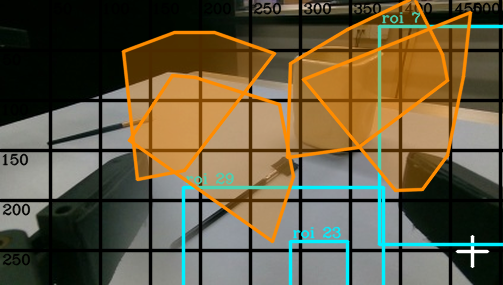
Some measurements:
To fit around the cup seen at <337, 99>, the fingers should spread 99 millimetres.
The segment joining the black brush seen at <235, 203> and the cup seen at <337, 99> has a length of 152 millimetres.
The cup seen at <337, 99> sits 273 millimetres from the camera.
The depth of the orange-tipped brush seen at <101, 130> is 421 millimetres.
